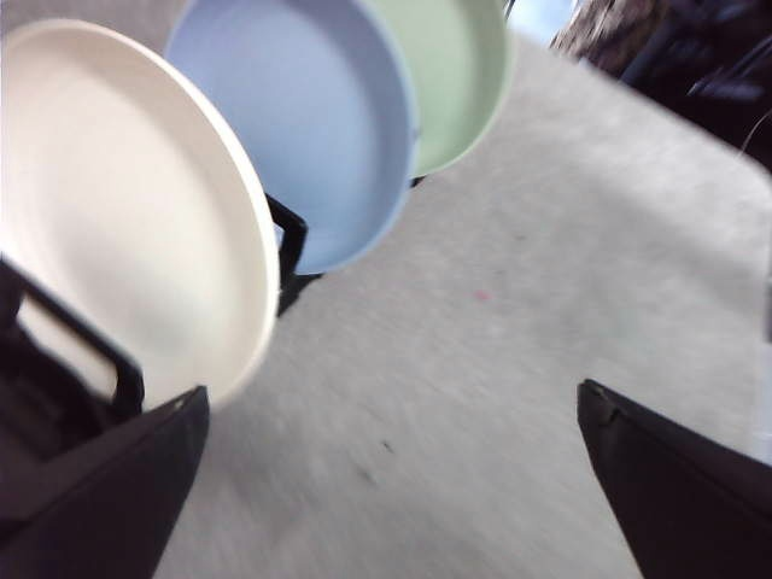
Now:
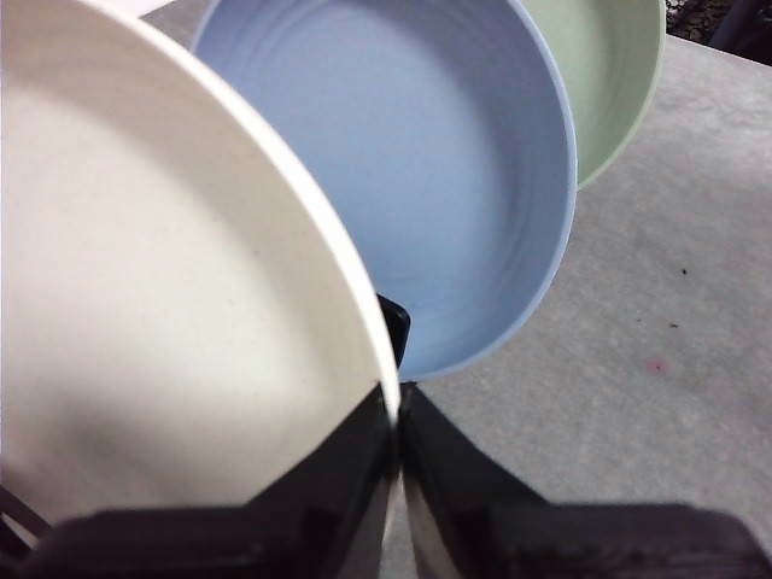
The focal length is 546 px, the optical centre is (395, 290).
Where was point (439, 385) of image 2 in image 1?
[326, 285]
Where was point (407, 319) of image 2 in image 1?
[306, 228]
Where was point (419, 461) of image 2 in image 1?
on the gripper
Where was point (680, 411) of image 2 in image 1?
[488, 325]
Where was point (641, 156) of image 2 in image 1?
[516, 150]
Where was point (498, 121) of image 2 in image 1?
[376, 106]
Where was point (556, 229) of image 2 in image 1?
[400, 179]
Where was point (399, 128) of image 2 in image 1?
[317, 98]
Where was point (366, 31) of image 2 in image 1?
[301, 29]
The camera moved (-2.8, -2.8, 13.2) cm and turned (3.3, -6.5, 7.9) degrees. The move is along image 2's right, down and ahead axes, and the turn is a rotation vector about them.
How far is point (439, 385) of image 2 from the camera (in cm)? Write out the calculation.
Same point in image 1: (326, 285)
Lens distortion: small
Without the rotation = (326, 285) rotated by (-3.3, 6.5, -7.9) degrees = (390, 322)
Disparity in y = 322 - 385 = -63 px
Pixels from centre = 322 - 290 = 32 px
Depth = (focal length * move down - pixels from centre * move ahead) / disparity = (546 * (-2.8) - 32 * 13.2) / (-63) = (-1528.8 - 422.4) / (-63) = -1951.2 / (-63) = 31.0 cm
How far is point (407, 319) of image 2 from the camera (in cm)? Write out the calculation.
Same point in image 1: (306, 228)
Lens distortion: small
Without the rotation = (306, 228) rotated by (-3.3, 6.5, -7.9) degrees = (363, 269)
Disparity in y = 269 - 319 = -50 px
Pixels from centre = 269 - 290 = -21 px
Depth = (focal length * move down - pixels from centre * move ahead) / disparity = (546 * (-2.8) - (-21) * 13.2) / (-50) = (-1528.8 - (-277.2)) / (-50) = -1251.6 / (-50) = 25.0 cm
